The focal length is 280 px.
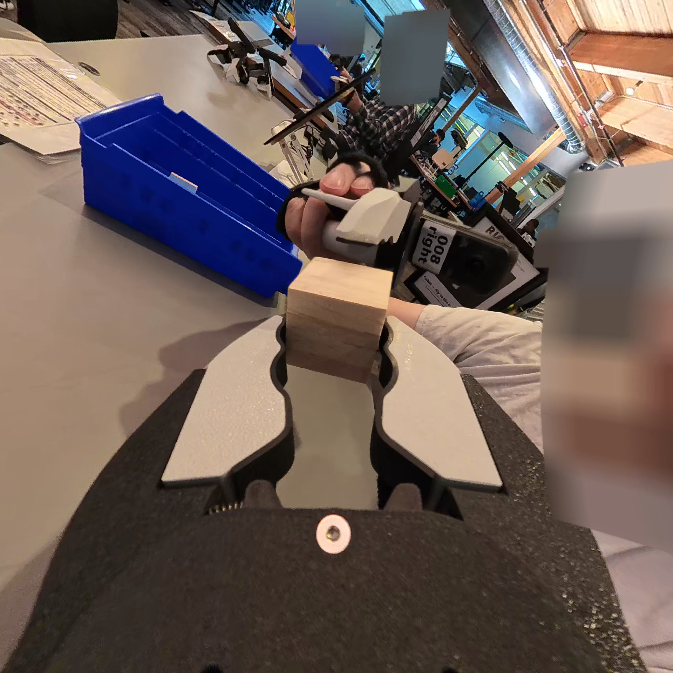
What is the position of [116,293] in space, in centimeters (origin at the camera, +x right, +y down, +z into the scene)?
(-24.9, -4.9, 32.1)

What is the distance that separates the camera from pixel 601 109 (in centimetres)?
460.4

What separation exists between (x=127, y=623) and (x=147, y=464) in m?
0.030

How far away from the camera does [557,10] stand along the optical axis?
394.6cm

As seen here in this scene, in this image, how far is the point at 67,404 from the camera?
0.783ft

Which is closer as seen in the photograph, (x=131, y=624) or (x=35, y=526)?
(x=131, y=624)

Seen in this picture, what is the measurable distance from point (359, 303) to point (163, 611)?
0.292 ft

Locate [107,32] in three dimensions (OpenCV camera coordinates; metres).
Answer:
(-0.760, -1.012, 0.938)

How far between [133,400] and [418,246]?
30.4cm

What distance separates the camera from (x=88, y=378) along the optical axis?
25.8cm

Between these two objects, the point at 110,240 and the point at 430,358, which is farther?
the point at 110,240

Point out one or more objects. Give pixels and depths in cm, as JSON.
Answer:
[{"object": "blue bin", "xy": [182, 196], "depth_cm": 34.7}, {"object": "grey table", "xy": [91, 346], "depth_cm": 27.4}, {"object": "wooden cube", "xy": [337, 313], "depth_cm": 10.8}]

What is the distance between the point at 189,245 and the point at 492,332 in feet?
1.485

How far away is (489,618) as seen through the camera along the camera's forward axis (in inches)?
1.61

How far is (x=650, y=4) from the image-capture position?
10.118ft

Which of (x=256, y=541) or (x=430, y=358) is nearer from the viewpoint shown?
(x=256, y=541)

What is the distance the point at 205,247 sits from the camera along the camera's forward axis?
402mm

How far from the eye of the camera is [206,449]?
67 mm
